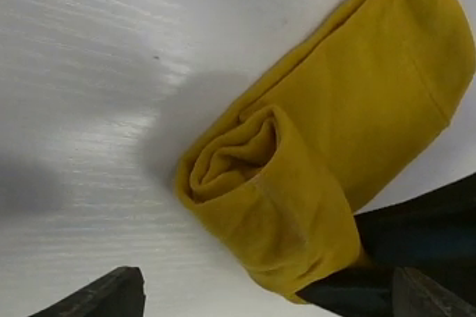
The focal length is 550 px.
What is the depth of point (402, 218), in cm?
19.6
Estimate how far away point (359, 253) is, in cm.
20.1
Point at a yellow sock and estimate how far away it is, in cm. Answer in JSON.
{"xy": [309, 143], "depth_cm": 19.5}
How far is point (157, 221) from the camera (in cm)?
18.6
